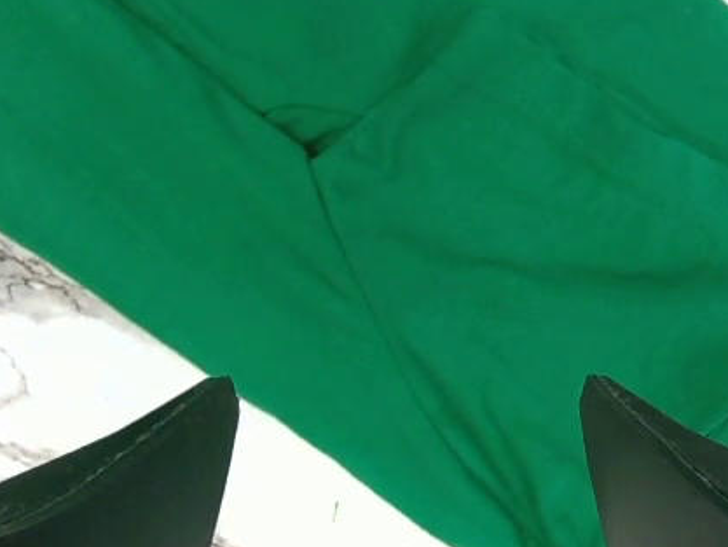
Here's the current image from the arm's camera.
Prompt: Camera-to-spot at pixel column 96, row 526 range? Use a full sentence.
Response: From the viewpoint of this photo, the spot at pixel column 96, row 526 is 91 millimetres away.

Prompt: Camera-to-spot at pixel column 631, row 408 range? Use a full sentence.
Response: From the viewpoint of this photo, the spot at pixel column 631, row 408 is 117 millimetres away.

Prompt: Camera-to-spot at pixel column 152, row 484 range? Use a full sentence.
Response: From the viewpoint of this photo, the spot at pixel column 152, row 484 is 108 millimetres away.

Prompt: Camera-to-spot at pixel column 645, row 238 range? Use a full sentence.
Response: From the viewpoint of this photo, the spot at pixel column 645, row 238 is 237 millimetres away.

